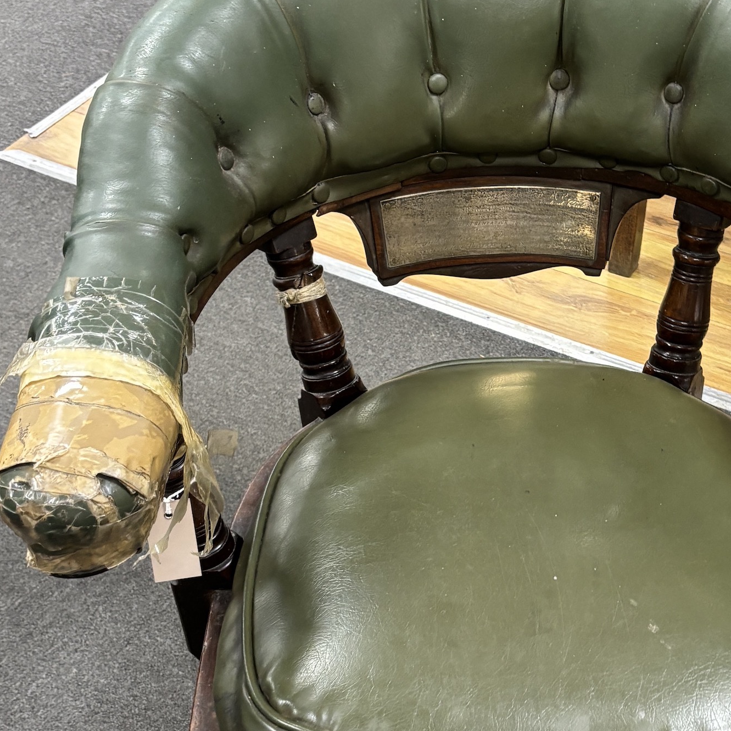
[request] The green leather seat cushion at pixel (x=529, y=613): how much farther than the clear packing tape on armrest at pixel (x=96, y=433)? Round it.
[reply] Around 0.2 m, I think.
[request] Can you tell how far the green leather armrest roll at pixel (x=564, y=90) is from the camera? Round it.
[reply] It's 1.3 m away.
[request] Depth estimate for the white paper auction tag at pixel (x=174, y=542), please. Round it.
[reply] 1.2 m from the camera.
